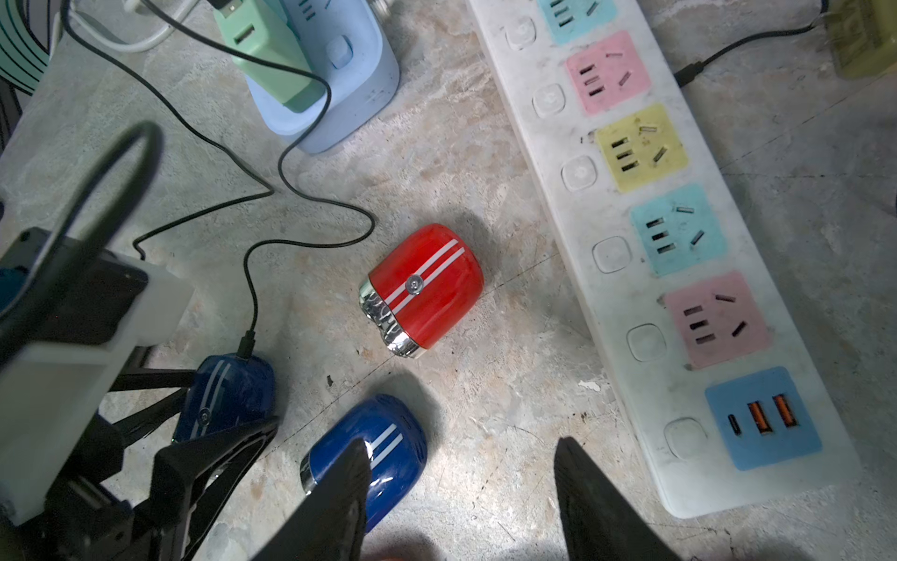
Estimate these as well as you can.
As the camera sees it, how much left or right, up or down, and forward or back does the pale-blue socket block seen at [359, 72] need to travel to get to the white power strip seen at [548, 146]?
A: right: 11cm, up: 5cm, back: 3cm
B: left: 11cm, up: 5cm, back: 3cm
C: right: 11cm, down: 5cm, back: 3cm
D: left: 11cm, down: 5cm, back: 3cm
C
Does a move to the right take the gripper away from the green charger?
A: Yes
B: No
A
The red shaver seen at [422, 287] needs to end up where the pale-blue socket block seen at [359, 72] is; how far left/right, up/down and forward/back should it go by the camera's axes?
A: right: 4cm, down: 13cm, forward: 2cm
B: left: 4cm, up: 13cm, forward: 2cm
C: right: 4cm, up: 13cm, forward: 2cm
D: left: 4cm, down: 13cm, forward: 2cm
B
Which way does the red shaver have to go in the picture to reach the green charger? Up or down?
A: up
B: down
A
